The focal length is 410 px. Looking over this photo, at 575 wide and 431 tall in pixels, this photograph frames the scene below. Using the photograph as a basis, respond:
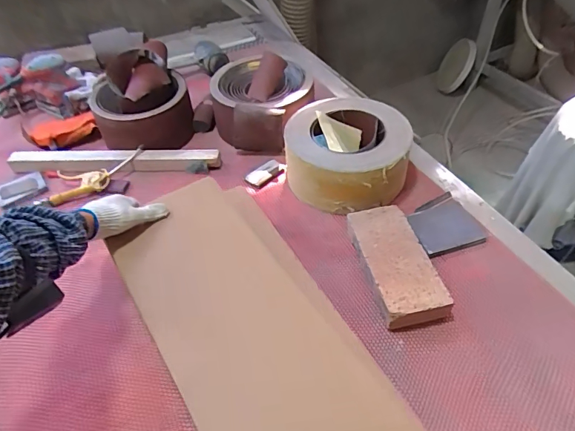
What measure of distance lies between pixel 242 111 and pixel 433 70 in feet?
6.486

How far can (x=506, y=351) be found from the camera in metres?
0.628

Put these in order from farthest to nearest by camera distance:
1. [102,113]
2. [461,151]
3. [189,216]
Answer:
[461,151] > [102,113] > [189,216]

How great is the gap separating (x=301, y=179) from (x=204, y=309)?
0.335m

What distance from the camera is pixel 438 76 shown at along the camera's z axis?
7.973ft

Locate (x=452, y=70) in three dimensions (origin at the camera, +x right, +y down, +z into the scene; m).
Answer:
(0.931, -0.822, 2.344)

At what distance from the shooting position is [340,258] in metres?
0.743

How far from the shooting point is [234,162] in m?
0.946

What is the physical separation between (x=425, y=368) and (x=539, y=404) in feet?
0.502

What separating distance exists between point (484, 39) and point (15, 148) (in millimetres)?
2058

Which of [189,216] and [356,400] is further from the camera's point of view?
[189,216]

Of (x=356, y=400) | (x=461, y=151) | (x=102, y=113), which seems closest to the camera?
(x=356, y=400)

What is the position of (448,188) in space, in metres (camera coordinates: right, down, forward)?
(0.338, -0.056, 0.870)

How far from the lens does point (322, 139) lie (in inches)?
32.74

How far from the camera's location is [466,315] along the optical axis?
0.667m

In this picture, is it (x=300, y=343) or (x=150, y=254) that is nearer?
(x=300, y=343)

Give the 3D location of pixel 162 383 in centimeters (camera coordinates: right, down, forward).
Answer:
(-18.3, 24.6, 60.8)

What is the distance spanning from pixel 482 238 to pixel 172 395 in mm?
585

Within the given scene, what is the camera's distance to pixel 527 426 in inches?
21.83

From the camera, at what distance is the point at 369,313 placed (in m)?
0.668

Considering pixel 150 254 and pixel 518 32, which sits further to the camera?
pixel 518 32

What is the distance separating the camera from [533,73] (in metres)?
2.335

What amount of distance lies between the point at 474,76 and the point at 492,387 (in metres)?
1.898
